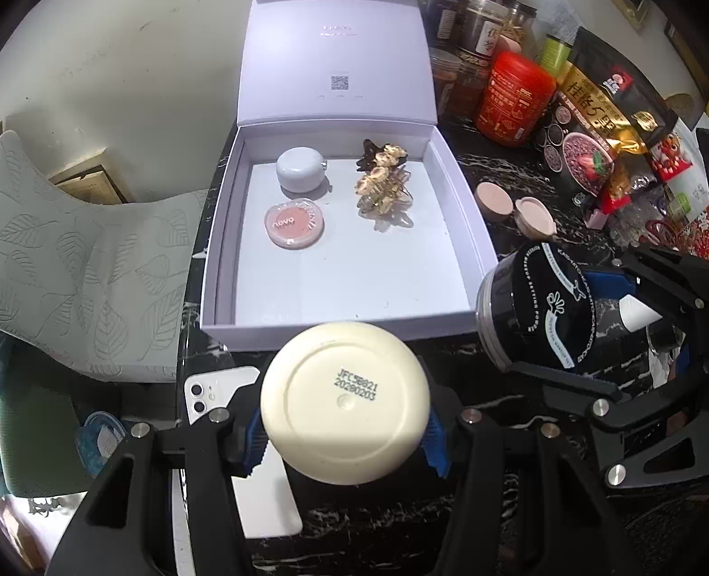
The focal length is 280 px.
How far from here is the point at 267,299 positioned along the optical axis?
0.229 m

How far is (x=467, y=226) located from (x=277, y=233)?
17.9 centimetres

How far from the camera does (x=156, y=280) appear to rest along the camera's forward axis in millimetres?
506

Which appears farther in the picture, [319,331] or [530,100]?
[530,100]

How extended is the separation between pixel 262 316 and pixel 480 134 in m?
0.424

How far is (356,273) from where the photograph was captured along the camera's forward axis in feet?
0.814

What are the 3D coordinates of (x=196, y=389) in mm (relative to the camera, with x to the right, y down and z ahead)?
(-131, 85, 194)

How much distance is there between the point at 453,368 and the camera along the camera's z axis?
0.227 meters

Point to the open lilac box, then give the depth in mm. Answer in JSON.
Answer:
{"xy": [355, 279], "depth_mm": 246}

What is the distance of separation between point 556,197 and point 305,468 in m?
0.477

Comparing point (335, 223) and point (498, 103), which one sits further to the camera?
point (498, 103)

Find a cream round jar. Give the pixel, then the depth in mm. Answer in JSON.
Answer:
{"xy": [345, 402], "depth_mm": 77}

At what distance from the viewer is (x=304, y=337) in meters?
0.087

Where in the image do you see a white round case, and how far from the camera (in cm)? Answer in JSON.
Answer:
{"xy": [301, 170], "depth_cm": 24.5}

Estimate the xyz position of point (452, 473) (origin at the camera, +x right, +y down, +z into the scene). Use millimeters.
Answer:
(29, 54, 64)

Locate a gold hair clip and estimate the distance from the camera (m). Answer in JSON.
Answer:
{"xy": [382, 186], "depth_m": 0.248}

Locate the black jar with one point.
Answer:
(537, 309)

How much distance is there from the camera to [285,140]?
25.7cm

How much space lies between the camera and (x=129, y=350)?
0.437m

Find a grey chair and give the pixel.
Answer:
(82, 268)

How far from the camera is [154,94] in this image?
13.52 inches

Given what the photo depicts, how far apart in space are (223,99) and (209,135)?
100mm

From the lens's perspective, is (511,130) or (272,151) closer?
(272,151)
